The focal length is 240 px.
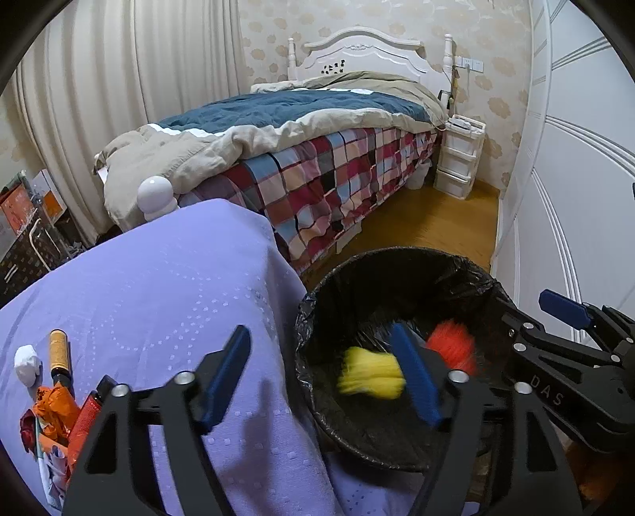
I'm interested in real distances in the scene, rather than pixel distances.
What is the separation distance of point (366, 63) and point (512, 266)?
1891 millimetres

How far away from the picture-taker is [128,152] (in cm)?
51.3

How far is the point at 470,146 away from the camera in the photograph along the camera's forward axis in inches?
48.56

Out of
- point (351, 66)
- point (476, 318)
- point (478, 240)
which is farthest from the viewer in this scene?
point (351, 66)

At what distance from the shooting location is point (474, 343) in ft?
0.92

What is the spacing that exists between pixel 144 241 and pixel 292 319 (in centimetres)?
20.3

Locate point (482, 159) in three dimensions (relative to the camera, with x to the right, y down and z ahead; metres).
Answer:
(1.275, -0.844, 1.470)

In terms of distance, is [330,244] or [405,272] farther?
[330,244]

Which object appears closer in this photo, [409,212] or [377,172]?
[377,172]

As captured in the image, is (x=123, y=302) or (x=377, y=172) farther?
(x=377, y=172)

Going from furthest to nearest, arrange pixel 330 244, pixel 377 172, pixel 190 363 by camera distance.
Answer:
1. pixel 377 172
2. pixel 330 244
3. pixel 190 363

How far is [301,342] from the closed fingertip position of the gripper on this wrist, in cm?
9.8

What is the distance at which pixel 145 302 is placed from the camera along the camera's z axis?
17.2cm

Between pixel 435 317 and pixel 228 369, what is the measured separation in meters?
0.33

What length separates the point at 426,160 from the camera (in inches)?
55.53

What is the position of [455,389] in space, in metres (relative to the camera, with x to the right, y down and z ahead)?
(0.045, 0.041, 0.065)

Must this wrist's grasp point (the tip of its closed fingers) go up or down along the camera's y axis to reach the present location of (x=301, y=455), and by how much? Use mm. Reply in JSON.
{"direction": "down", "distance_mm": 62}

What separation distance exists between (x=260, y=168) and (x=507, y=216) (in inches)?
57.64

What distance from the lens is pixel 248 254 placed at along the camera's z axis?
21.5 centimetres

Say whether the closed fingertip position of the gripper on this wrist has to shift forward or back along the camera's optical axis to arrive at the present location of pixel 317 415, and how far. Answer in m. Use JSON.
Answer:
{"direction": "forward", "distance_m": 0.039}

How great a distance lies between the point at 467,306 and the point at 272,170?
0.44 m

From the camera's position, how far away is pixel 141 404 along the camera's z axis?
2.16 inches

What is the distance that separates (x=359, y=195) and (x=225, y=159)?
1.789ft

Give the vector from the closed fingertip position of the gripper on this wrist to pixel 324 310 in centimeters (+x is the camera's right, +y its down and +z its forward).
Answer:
(0.5, 1.5, 14.5)

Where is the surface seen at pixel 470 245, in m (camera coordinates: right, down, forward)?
(0.825, -0.115, 1.156)

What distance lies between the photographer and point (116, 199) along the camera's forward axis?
13.60 inches

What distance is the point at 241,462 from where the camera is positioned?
9.1 cm
